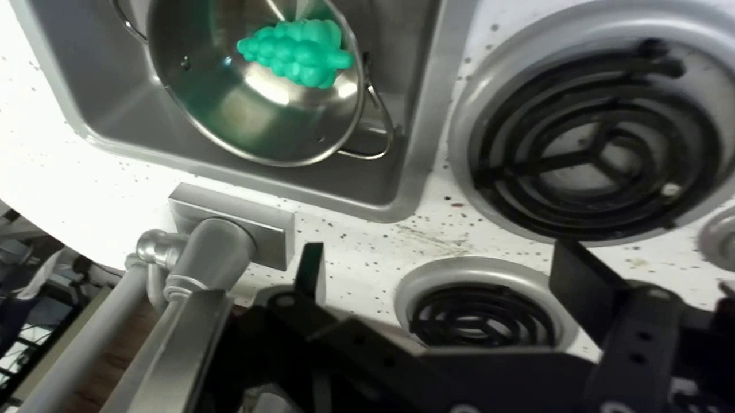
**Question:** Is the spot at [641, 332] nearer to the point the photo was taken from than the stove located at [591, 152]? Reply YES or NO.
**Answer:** YES.

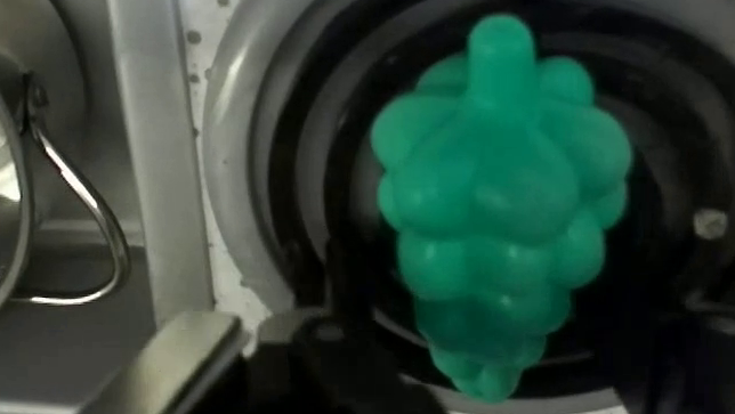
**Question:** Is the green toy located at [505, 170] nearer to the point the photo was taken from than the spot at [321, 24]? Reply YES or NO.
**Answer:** YES.

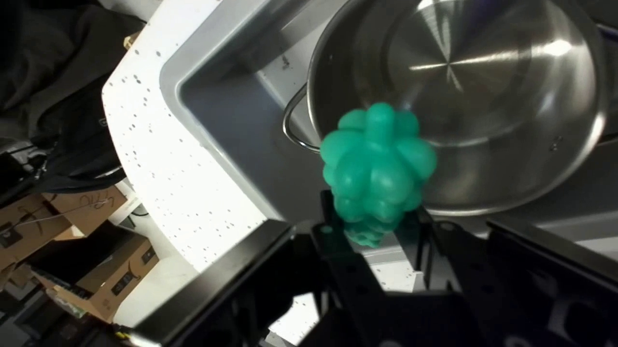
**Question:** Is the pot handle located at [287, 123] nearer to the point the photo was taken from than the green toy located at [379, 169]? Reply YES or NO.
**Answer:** NO.

